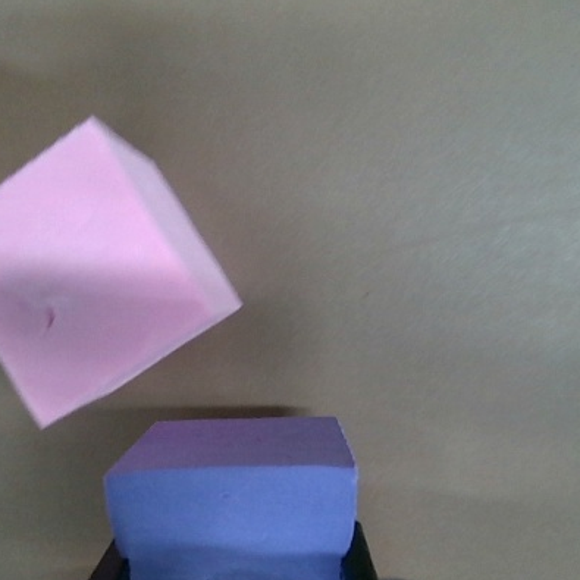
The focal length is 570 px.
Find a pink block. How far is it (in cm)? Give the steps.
Pixel: (80, 266)
Endpoints: (18, 172), (145, 370)
Size in the image = sqrt((145 - 18)^2 + (370 - 172)^2) = 235 px
Actual size ≈ 6.2 cm
Depth = focal length * actual size / size in the image = 570 * 6.2 / 235 = 15.0 cm
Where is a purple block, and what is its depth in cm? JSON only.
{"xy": [234, 511], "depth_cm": 12.8}
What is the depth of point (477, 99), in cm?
19.8
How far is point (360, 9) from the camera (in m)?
0.20
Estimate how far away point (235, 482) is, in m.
0.13
